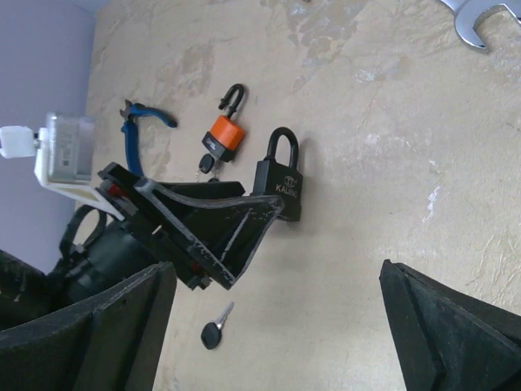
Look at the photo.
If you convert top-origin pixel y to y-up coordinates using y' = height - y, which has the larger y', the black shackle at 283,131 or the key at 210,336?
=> the black shackle
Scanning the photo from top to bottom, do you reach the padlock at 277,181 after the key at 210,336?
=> no
